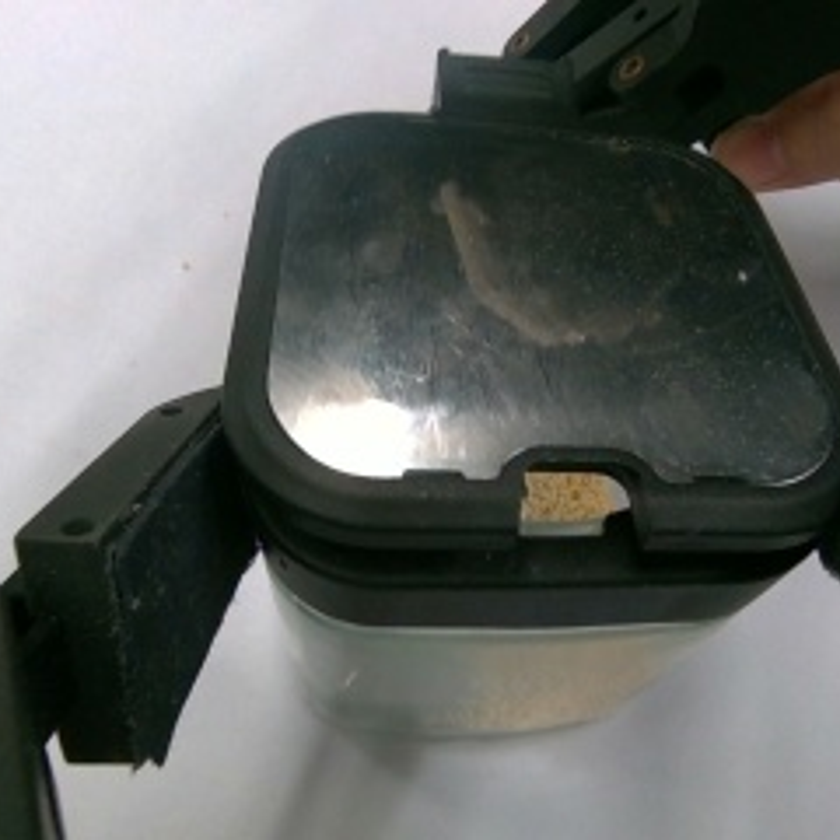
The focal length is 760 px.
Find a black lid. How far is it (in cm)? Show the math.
Position in the image: (519, 299)
Edges: (237, 328), (818, 335)
Size in pixels = sqrt((818 - 237)^2 + (335 - 328)^2) = 581 px
Physical size ≈ 6.7 cm
Depth = focal length * physical size / size in pixels = 760 * 6.7 / 581 = 8.8 cm
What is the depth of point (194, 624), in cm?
8.2
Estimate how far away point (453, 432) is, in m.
0.08
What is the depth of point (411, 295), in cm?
8.5
